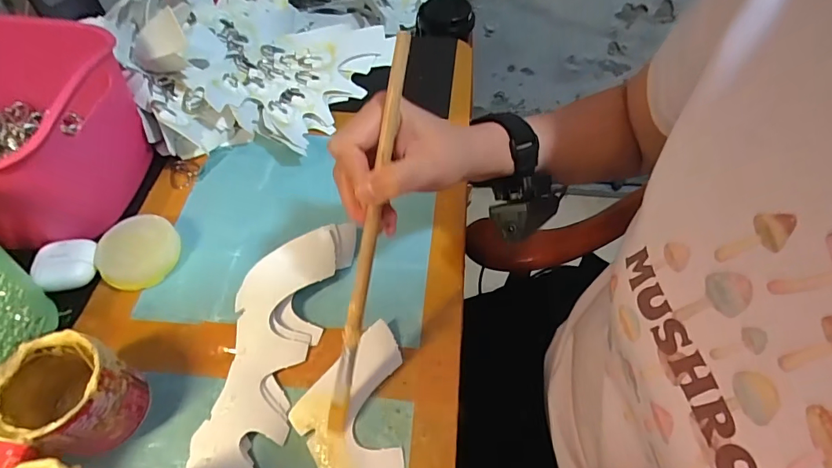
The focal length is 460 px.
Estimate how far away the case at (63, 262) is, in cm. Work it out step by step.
Opposite edges: (30, 269), (95, 269)
Real span ~ 5.8 cm
Span in pixels = 95 - 30 = 65 px
Distance from the camera = focal length * real span / span in pixels = 460 * 5.8 / 65 = 41.0 cm
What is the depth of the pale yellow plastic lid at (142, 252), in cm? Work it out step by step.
Opposite edges: (94, 252), (181, 251)
Real span ~ 7.7 cm
Span in pixels = sqrt((181 - 94)**2 + (252 - 251)**2) = 87 px
Distance from the camera = focal length * real span / span in pixels = 460 * 7.7 / 87 = 40.7 cm
